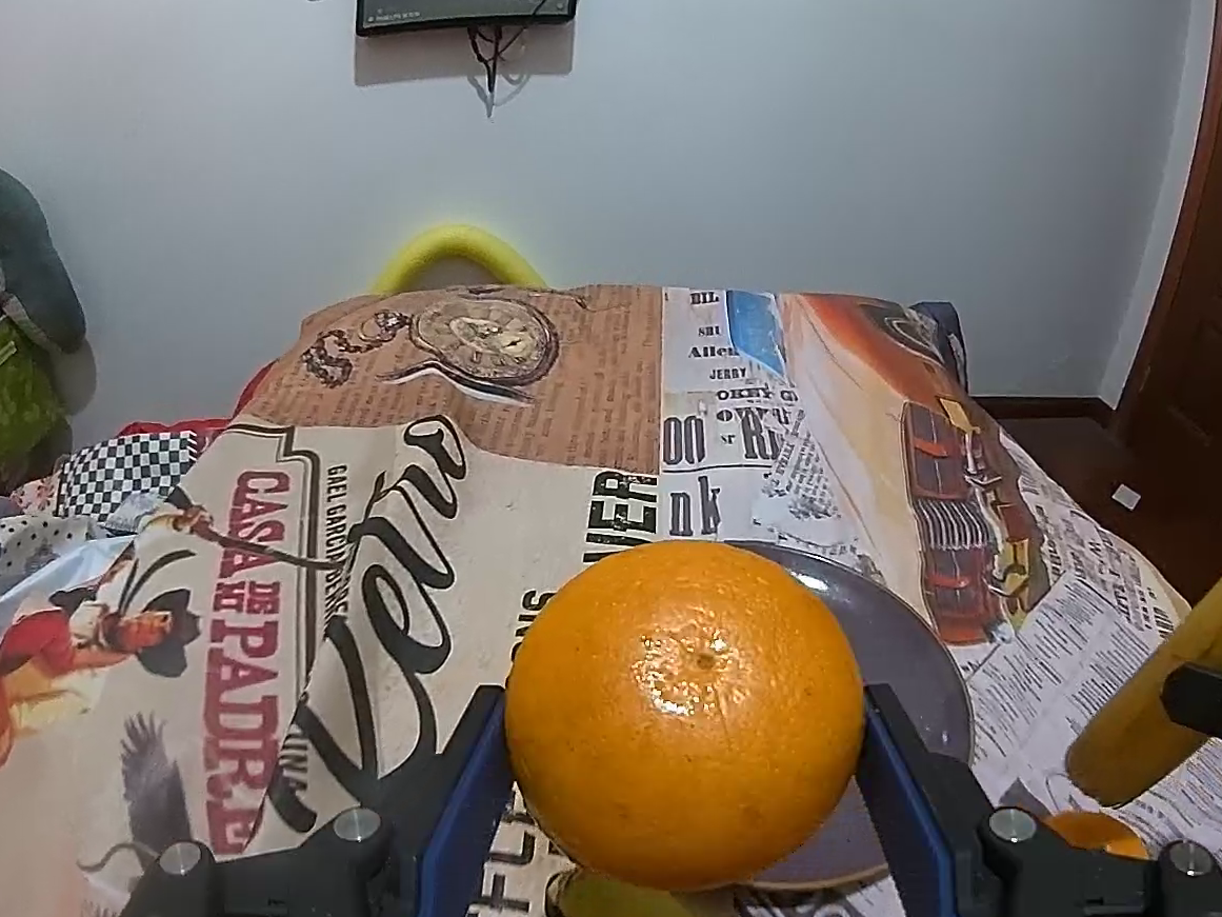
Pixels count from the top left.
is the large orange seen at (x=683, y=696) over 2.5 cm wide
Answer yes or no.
Yes
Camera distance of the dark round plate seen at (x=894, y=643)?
Around 31.4 cm
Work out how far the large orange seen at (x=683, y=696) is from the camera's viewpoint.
Around 9.3 cm
